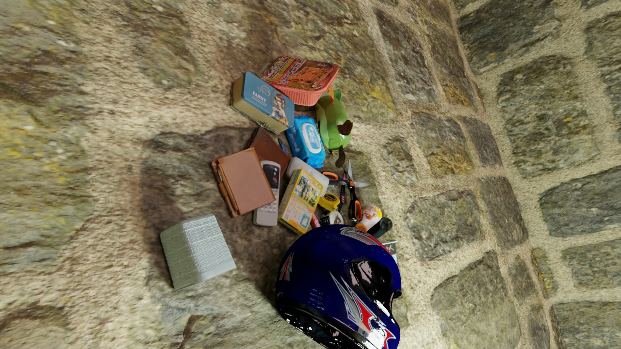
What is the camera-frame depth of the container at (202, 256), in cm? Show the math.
Edges: (166, 261), (224, 239)
Physical size across the line of sight ≈ 11.3 cm
Apparent size = sqrt((224 - 166)^2 + (261 - 239)^2) = 62 px
Focal length ≈ 450 px
Distance from the camera = focal length * physical size / apparent size = 450 * 11.3 / 62 = 82.0 cm
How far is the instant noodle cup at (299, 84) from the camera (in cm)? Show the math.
Edges: (279, 56), (325, 92)
Physical size across the line of sight ≈ 15.6 cm
Apparent size = sqrt((325 - 279)^2 + (92 - 56)^2) = 58 px
Distance from the camera = focal length * physical size / apparent size = 450 * 15.6 / 58 = 121.0 cm
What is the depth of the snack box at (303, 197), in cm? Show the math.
Edges: (308, 173), (288, 228)
Physical size across the line of sight ≈ 14.4 cm
Apparent size = sqrt((308 - 288)^2 + (228 - 173)^2) = 59 px
Distance from the camera = focal length * physical size / apparent size = 450 * 14.4 / 59 = 109.8 cm
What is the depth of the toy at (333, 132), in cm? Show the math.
Edges: (320, 97), (343, 165)
Physical size across the line of sight ≈ 20.1 cm
Apparent size = sqrt((343 - 320)^2 + (165 - 97)^2) = 72 px
Distance from the camera = focal length * physical size / apparent size = 450 * 20.1 / 72 = 125.6 cm
